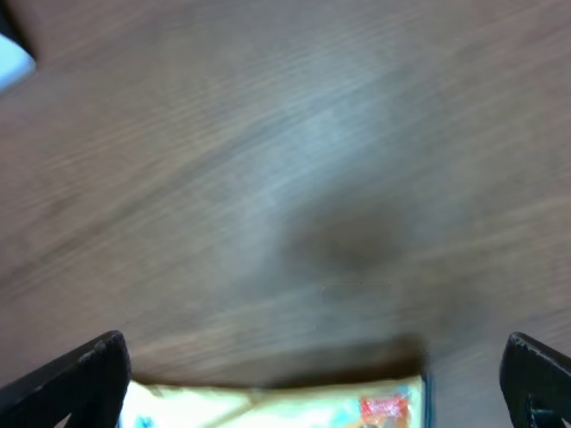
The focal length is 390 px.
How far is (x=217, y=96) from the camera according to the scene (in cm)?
27.4

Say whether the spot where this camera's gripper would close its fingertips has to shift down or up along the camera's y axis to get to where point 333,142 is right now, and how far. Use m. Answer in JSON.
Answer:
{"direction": "up", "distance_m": 0.084}

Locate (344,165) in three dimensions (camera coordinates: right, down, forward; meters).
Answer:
(0.041, -0.033, 0.264)

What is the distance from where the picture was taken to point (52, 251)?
0.298 metres

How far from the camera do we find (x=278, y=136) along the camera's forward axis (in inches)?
10.59

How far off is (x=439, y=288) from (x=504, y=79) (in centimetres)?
14.7

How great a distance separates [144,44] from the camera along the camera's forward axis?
27.9 cm

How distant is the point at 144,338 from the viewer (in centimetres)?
29.2

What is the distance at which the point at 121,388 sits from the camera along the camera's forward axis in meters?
0.096

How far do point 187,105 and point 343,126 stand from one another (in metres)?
0.111

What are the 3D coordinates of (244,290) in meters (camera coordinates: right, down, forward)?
(-0.029, 0.055, 0.279)

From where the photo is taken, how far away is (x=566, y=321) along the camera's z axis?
248 mm

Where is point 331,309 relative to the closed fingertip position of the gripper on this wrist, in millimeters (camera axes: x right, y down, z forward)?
(26, 33, 176)

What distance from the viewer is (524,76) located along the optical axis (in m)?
0.243

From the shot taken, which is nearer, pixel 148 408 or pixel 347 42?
pixel 347 42

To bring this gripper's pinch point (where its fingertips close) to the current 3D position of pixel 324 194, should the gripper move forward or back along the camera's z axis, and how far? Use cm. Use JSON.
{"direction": "forward", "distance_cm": 17.2}

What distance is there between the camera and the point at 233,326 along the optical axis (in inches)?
11.10

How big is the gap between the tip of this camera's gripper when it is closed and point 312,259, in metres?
0.177

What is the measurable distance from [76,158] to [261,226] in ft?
0.475

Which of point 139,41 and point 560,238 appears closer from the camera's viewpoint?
point 560,238

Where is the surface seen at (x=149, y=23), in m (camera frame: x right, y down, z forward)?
(-0.096, -0.135, 0.278)

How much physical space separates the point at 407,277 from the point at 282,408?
0.402 feet

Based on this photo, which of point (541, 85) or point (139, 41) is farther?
point (139, 41)

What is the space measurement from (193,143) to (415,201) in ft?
0.527

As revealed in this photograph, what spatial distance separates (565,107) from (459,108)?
69 mm
